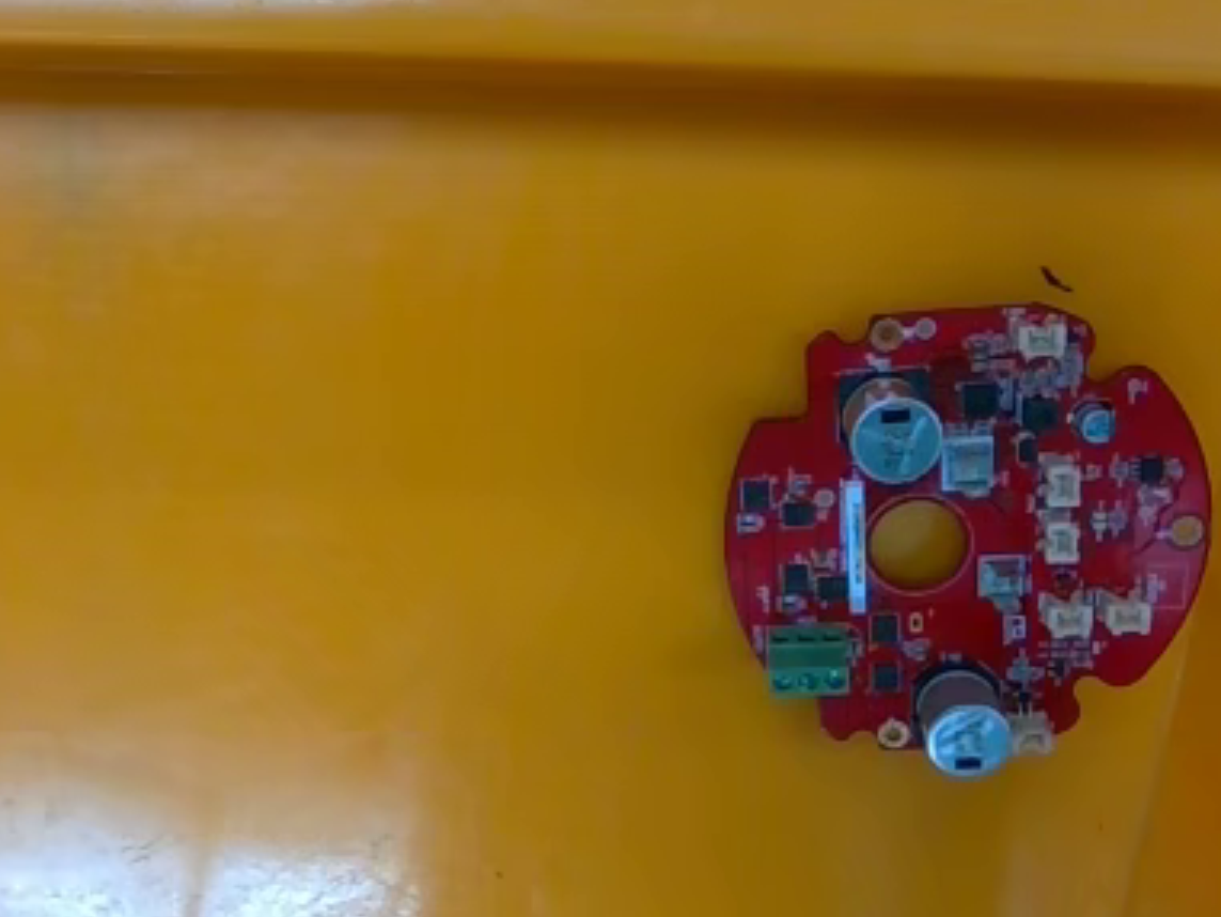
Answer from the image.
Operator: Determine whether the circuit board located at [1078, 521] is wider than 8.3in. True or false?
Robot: false
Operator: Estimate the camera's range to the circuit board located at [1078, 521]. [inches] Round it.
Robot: 9in or so.
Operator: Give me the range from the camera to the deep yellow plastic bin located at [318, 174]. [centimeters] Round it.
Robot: Roughly 23cm.
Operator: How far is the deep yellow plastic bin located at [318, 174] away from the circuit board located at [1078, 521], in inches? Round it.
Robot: About 6in.
